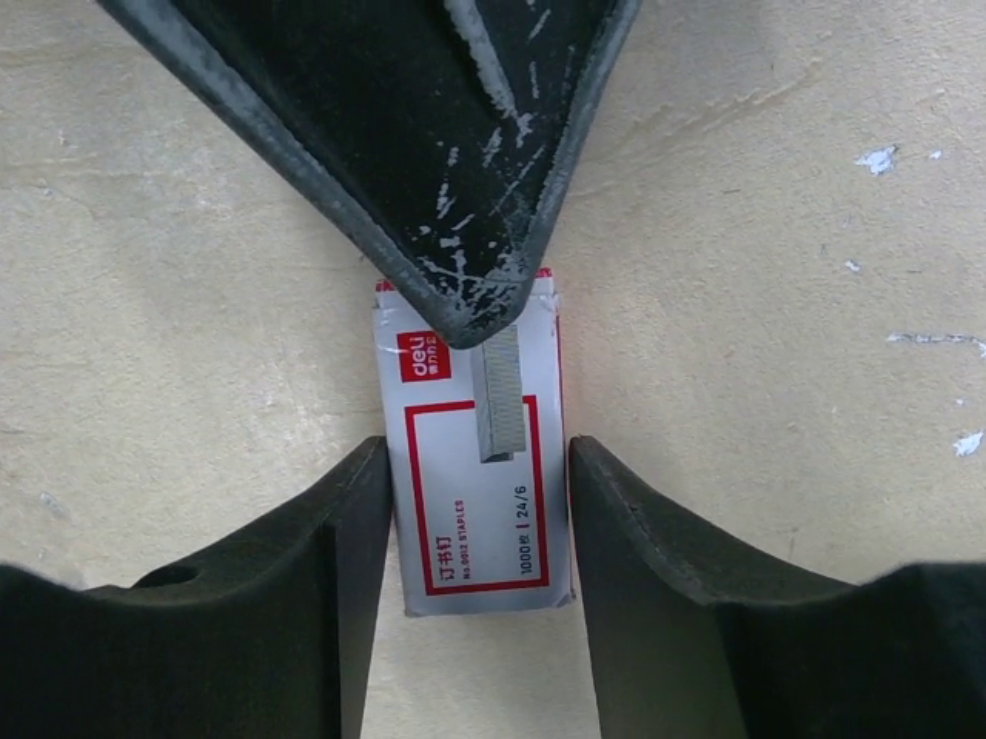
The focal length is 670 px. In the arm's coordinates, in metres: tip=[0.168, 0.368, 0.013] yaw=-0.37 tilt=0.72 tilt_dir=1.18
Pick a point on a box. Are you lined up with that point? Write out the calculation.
Box: at (481, 511)
Where the gripper would land, going straight down: (480, 448)
Gap right in the image ≈ 0.000 m
Gap up in the image ≈ -0.009 m
Image right, in the arm's axes = (cos(yaw), sin(yaw)) = (cos(-0.37), sin(-0.37)) = (0.932, -0.362)
Image up, in the arm's axes = (-sin(yaw), cos(yaw)) = (0.362, 0.932)
Move = gap right * image right + gap up * image up = 0.000 * (0.932, -0.362) + (-0.009) * (0.362, 0.932) = (-0.003, -0.008) m
New position = tip + move = (0.168, 0.368) + (-0.003, -0.008) = (0.165, 0.360) m
Length of the move = sqrt((-0.003)^2 + (-0.008)^2) = 0.009 m
Lined up (within 0.02 m)? 0.009 < 0.02, so yes
